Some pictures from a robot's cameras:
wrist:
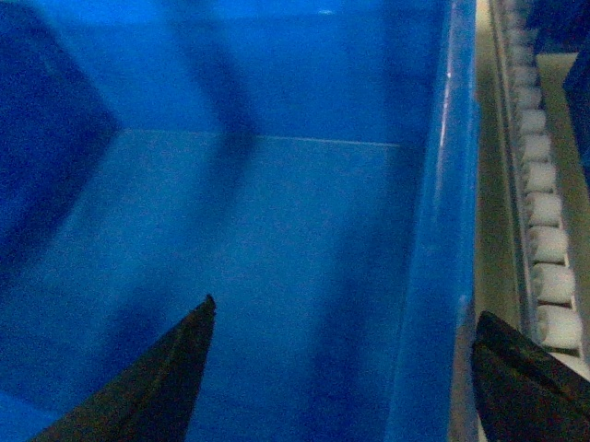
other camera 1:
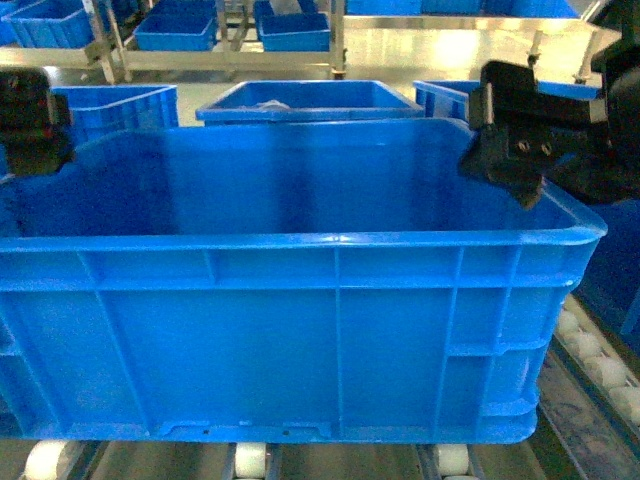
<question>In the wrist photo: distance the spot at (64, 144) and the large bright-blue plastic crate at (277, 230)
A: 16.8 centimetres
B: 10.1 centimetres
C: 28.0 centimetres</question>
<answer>C</answer>
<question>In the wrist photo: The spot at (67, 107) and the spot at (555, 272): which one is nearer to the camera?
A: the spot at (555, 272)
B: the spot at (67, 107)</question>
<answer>A</answer>
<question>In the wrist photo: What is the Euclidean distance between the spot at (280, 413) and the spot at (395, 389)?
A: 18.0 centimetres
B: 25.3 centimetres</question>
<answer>A</answer>
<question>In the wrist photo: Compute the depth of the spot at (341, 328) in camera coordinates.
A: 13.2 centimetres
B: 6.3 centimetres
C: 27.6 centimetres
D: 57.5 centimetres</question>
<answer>C</answer>
